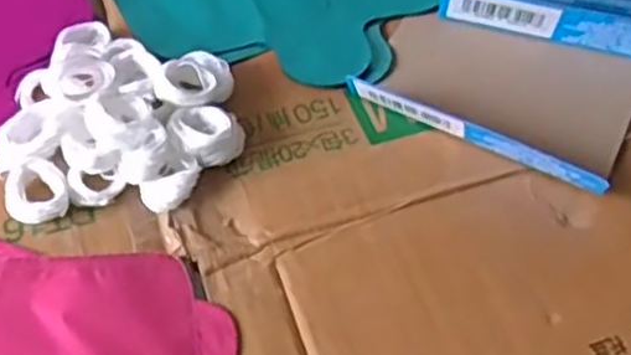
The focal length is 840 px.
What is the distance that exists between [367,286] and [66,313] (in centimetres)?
11.8

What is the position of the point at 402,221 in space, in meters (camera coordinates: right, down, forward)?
(0.035, 0.018, 0.355)

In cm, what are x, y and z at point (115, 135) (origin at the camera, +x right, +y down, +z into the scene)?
(-8.5, -1.7, 34.9)

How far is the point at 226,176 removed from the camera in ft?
1.192

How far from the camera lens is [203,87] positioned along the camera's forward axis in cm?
36.9

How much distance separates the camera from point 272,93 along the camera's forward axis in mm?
391

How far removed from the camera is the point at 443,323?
335 mm

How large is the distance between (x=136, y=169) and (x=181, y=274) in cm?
5.0

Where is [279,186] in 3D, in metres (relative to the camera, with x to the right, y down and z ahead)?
(-0.016, 0.004, 0.362)

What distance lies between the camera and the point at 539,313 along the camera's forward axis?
34.1 centimetres

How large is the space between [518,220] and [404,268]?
0.055 meters

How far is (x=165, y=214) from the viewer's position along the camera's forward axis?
35.0cm

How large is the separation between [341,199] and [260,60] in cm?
8.6

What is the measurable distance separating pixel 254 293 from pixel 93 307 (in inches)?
2.48

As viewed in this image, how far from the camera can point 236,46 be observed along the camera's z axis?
0.405 metres

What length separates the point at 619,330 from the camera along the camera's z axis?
33.9 cm

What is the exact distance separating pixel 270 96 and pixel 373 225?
0.267ft

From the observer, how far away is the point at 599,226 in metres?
0.362
